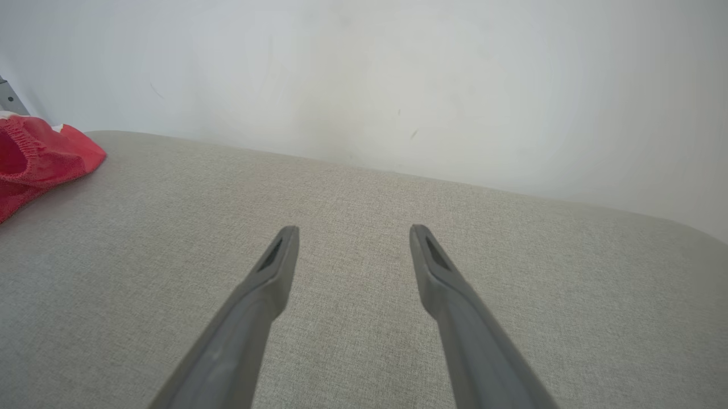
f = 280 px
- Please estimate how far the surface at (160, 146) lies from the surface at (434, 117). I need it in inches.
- About 17.0 in.
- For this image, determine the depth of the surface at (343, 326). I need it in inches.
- About 7.8 in.
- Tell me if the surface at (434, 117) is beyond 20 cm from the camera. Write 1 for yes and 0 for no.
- 1
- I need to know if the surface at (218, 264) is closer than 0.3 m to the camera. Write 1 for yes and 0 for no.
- 1
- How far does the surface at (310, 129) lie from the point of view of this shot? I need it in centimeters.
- About 54.1 cm.
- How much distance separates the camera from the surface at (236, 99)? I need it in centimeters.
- About 54.5 cm.
